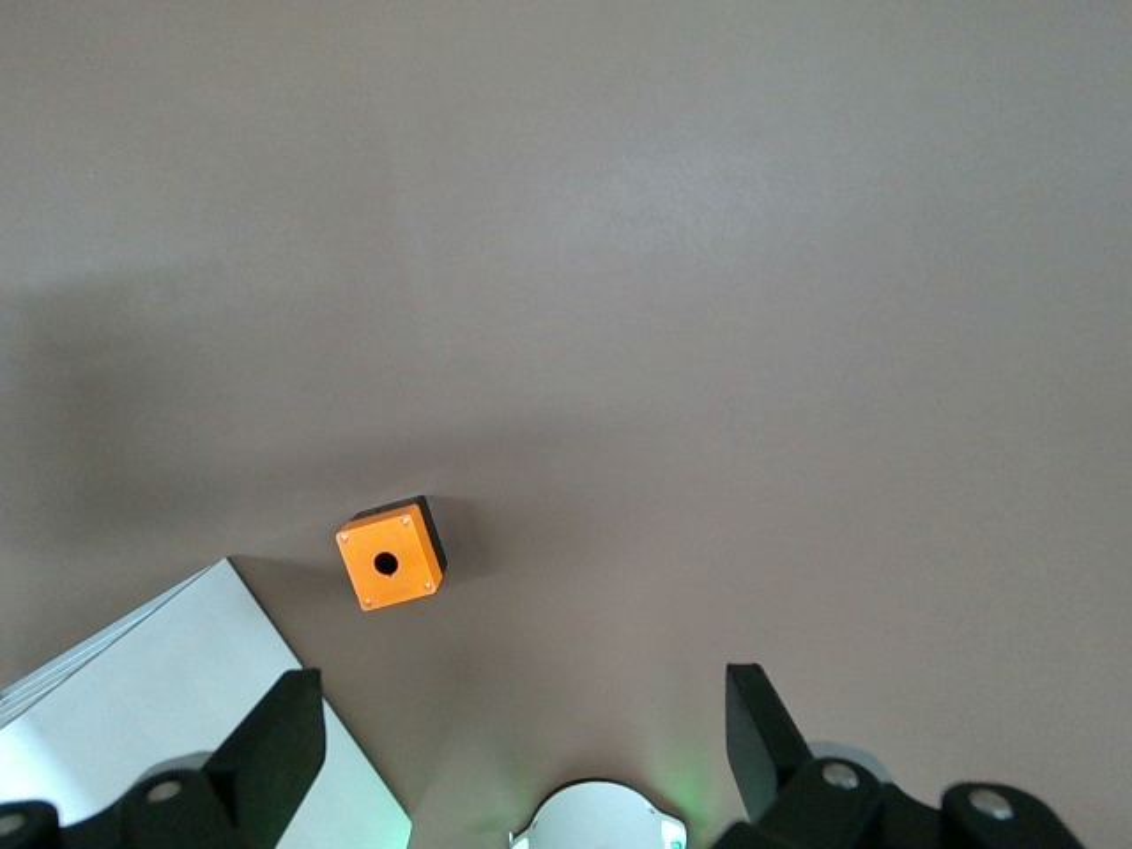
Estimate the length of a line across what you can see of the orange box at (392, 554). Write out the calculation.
Actual span ≈ 8.4 cm
Edges: (347, 569), (438, 540)
Span in pixels = √((438 − 347)² + (569 − 540)²) = 96 px
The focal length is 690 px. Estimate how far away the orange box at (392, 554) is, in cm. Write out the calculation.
Distance from the camera = focal length × actual span ÷ span in pixels = 690 × 8.4 ÷ 96 = 60.4 cm
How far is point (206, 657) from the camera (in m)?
0.571
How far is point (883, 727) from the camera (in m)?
0.705
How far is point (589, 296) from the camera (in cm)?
62.5
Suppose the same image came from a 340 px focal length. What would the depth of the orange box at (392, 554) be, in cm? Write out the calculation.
Distance from the camera = focal length × actual span ÷ span in pixels = 340 × 8.4 ÷ 96 = 29.8 cm
